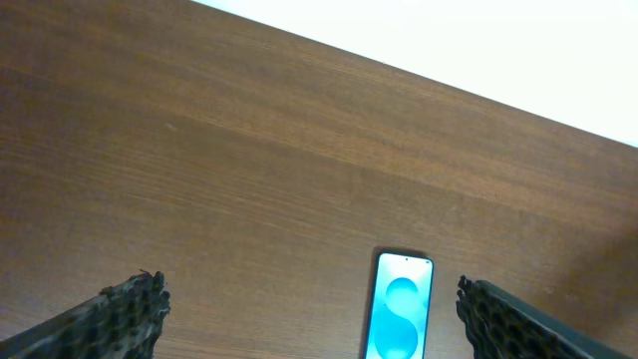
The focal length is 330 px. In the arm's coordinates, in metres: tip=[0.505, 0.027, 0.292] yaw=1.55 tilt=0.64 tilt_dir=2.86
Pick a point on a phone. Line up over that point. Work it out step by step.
Phone: at (402, 287)
Where the gripper would land: (269, 246)
Offset right in the picture ~ 0.167 m
Offset up in the picture ~ -0.050 m
Picture right, in the arm's axes = (cos(yaw), sin(yaw)) = (cos(1.55), sin(1.55)) = (0.021, 1.000)
Picture up, in the arm's axes = (-sin(yaw), cos(yaw)) = (-1.000, 0.021)
Move = offset right * picture right + offset up * picture up = 0.167 * (0.021, 1.000) + (-0.050) * (-1.000, 0.021) = (0.054, 0.166) m
New position = tip + move = (0.505, 0.027) + (0.054, 0.166) = (0.559, 0.193) m
Distance to move = sqrt(0.054**2 + 0.166**2) = 0.175 m
Already lined up (within 0.02 m)? 0.175 >= 0.02, so no
